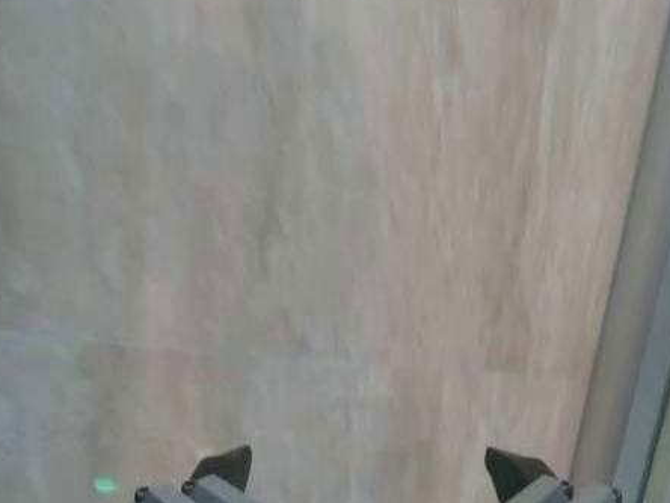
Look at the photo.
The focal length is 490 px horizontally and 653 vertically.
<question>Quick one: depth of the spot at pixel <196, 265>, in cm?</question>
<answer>Approx. 35.3 cm.</answer>
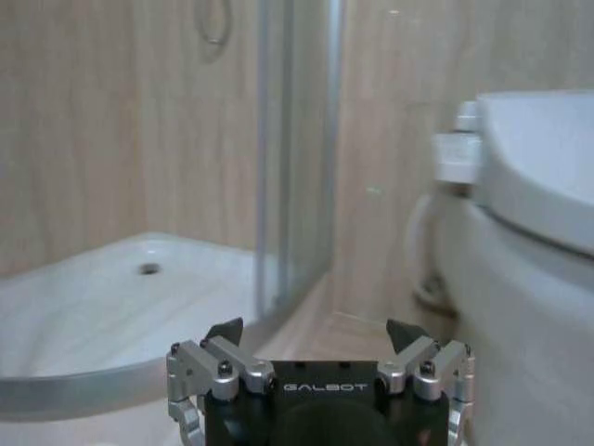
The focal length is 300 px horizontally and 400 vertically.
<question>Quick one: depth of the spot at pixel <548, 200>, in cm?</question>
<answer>Approx. 36.8 cm.</answer>
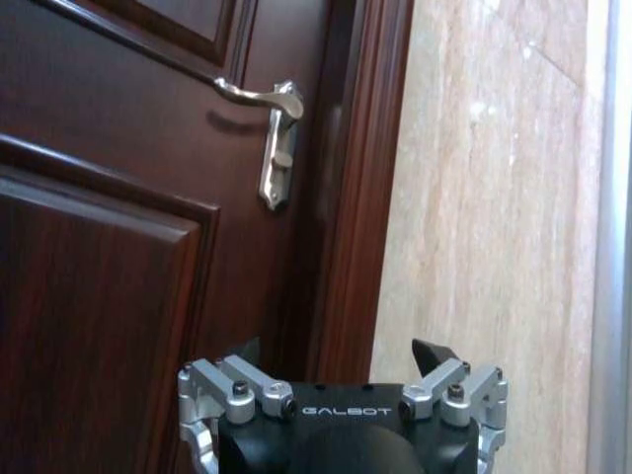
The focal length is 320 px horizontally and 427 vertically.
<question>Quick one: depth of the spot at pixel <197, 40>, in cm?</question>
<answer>Approx. 42.8 cm.</answer>
